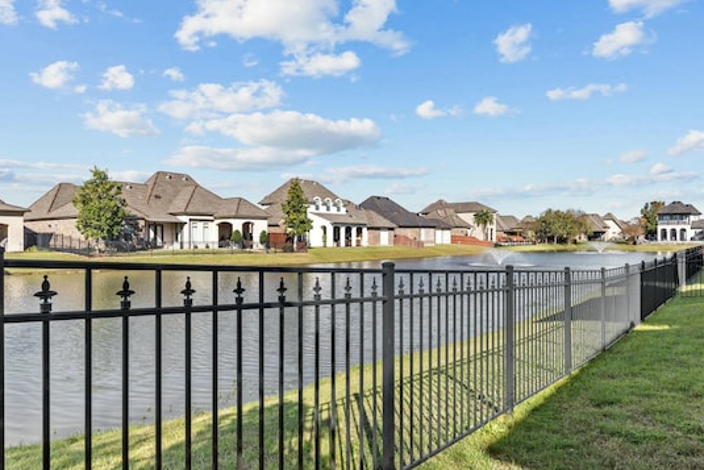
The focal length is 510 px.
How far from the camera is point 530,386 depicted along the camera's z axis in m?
5.85

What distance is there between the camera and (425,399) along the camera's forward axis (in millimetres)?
5969

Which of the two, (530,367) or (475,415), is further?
(530,367)

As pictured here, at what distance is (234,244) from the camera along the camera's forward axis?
47.1 meters

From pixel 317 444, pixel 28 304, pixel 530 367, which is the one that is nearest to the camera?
pixel 317 444

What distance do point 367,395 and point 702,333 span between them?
20.4ft

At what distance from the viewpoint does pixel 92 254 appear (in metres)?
38.5

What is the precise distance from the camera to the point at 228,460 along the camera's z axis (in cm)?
433

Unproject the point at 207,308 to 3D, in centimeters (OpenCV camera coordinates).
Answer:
(-67, 34, 239)

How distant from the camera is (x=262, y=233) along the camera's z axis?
47181mm

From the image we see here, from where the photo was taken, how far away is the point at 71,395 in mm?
7616

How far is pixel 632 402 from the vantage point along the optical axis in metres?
5.38

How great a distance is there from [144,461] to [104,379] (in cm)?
447

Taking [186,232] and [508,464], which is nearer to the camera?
[508,464]

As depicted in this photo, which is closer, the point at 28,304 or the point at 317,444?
the point at 317,444

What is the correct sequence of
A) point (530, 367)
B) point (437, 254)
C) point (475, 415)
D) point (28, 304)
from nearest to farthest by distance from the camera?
point (475, 415) < point (530, 367) < point (28, 304) < point (437, 254)

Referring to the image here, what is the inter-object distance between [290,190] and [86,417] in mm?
47670

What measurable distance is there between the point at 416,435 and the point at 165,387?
5053mm

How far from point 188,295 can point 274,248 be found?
46207 mm

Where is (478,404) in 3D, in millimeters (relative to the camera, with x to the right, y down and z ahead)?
(1355, 1821, 5410)

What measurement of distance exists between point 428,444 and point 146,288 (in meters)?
18.1

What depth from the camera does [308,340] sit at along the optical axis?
35.3ft

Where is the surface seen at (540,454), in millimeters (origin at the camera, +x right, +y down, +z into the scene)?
(1569, 1832, 4180)
